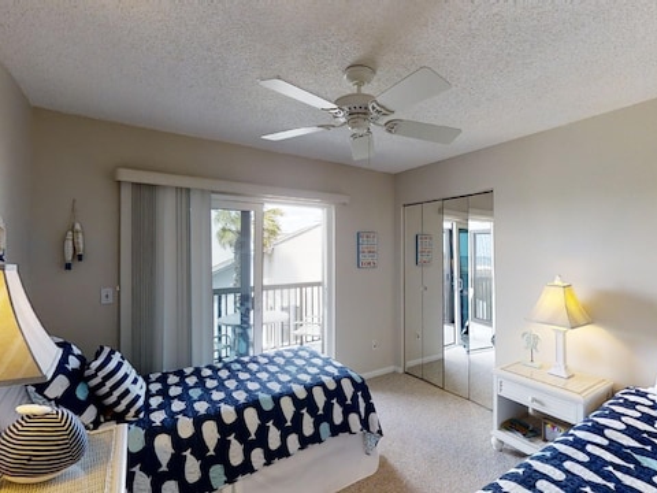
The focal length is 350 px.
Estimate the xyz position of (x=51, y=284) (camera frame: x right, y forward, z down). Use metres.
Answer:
(-1.92, 2.66, 0.26)

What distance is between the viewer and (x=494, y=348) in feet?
9.98

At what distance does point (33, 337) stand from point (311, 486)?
6.06ft

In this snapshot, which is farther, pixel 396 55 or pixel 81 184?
pixel 81 184

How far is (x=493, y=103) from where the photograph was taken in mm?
2196

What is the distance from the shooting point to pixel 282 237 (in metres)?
4.44

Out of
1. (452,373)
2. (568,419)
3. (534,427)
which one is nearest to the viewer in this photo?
(568,419)

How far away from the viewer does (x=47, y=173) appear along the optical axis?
2.64m

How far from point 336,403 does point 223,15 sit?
7.19ft

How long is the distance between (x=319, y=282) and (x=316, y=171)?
4.99ft

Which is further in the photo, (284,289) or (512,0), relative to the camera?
(284,289)

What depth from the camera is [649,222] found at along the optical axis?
6.75 feet

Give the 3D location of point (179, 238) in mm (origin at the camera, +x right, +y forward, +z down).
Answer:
(-1197, 3003, -62)

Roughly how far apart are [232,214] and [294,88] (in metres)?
2.01

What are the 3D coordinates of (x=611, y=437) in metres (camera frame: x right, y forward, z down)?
(1.33, 1.51, 0.89)

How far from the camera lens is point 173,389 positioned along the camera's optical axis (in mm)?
2346

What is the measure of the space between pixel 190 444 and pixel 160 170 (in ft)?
6.83

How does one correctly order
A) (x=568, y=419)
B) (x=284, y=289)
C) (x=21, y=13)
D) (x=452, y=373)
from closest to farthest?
(x=21, y=13)
(x=568, y=419)
(x=452, y=373)
(x=284, y=289)

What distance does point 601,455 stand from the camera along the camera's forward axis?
4.53 feet

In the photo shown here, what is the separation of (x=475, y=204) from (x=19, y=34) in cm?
324

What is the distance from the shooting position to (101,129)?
2787 millimetres

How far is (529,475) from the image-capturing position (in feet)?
4.25

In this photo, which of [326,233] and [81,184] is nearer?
[81,184]
